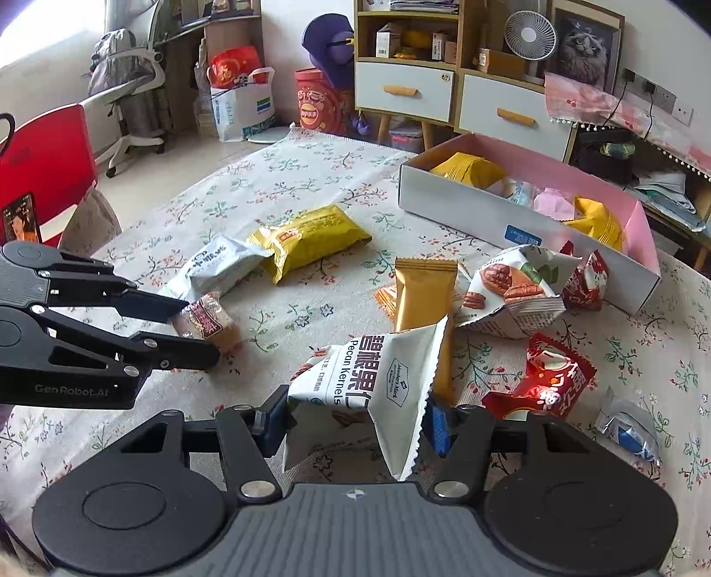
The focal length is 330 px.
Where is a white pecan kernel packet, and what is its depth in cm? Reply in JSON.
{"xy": [377, 381], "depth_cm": 11.4}
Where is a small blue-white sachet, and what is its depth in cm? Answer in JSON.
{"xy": [630, 430], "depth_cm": 14.2}
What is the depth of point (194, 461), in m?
0.149
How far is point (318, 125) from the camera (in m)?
1.250
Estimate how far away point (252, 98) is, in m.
1.298
